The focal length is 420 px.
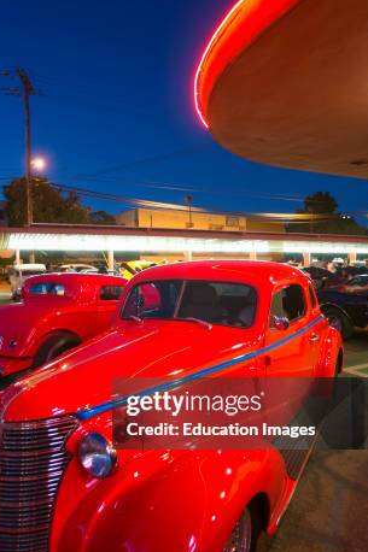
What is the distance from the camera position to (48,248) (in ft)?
80.0

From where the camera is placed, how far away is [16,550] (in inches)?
81.4

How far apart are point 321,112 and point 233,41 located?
3.32m

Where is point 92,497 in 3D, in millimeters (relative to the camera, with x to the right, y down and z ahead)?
(-484, 1170, 2141)

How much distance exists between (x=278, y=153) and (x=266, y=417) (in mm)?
10271

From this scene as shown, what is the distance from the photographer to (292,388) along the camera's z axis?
3.84 meters

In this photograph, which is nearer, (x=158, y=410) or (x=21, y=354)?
(x=158, y=410)

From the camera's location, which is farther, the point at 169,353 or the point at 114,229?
the point at 114,229

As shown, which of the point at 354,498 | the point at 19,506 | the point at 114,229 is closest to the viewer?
the point at 19,506

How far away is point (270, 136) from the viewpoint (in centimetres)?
1070

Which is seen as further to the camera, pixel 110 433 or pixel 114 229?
pixel 114 229

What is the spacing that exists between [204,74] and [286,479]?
737 cm

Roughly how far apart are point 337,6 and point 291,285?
12.7 feet

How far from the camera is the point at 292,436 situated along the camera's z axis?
3.64 m

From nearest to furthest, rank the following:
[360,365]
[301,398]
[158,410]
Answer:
[158,410] < [301,398] < [360,365]

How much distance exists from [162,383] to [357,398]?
372 cm

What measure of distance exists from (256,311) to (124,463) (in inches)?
67.2

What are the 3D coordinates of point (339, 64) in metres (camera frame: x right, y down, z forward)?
(2.54, -3.45, 7.03)

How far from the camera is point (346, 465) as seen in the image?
3921 millimetres

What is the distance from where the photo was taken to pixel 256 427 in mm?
3145

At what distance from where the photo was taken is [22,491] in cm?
212

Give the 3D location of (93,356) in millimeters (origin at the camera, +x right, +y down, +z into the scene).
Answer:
(-648, 575, 2932)

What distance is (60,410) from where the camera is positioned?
226cm
